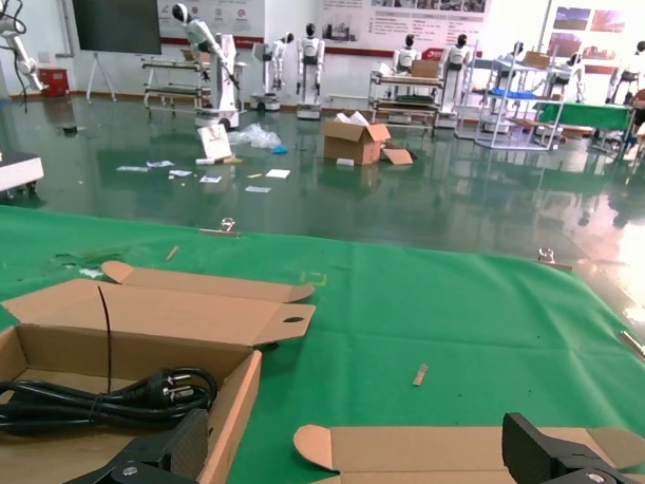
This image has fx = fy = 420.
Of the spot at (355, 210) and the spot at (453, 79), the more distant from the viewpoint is the spot at (453, 79).
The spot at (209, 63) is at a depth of 16 feet.
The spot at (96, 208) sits 9 feet from the camera.
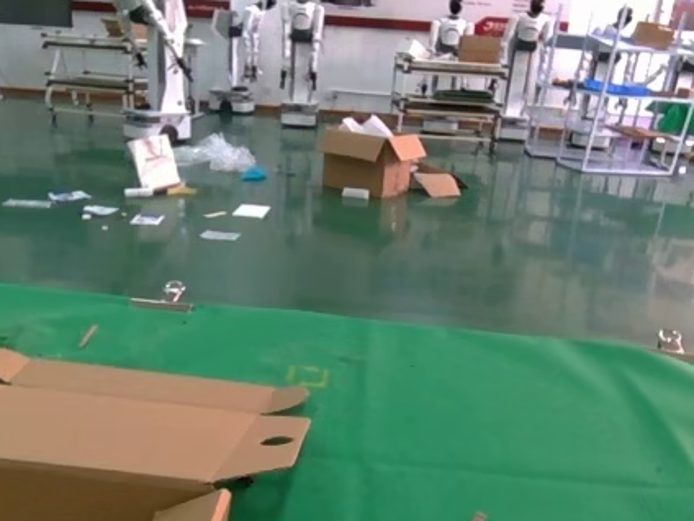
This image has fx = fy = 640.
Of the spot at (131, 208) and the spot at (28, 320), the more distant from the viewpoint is the spot at (131, 208).
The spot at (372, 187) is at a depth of 14 feet.
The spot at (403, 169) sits 14 feet from the camera.
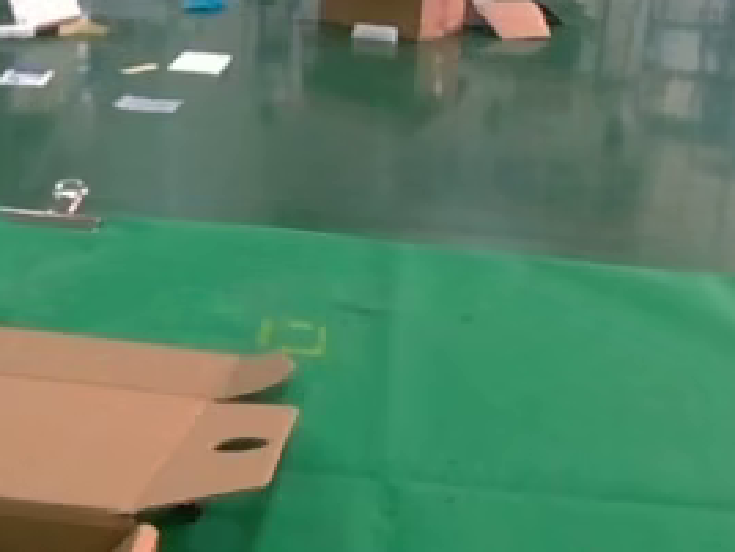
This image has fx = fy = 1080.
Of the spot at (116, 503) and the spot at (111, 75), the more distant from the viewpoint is the spot at (111, 75).
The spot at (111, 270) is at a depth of 2 feet.
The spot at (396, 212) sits 9 feet from the camera.
